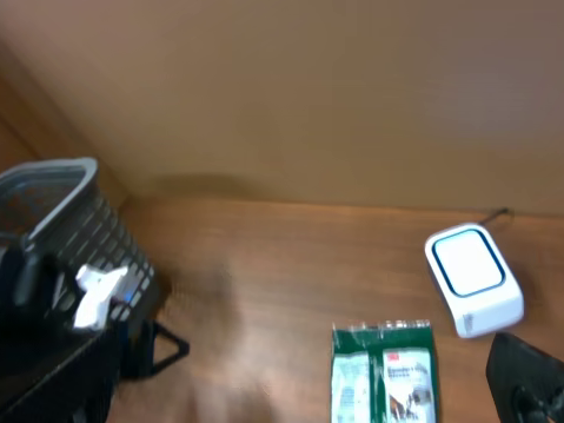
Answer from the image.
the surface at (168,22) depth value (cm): 59.7
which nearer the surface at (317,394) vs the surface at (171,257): surface at (317,394)
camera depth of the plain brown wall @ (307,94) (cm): 59.2
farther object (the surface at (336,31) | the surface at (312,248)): surface at (312,248)
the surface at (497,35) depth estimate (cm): 41.8
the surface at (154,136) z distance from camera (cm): 84.2
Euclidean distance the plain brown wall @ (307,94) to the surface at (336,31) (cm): 11.6
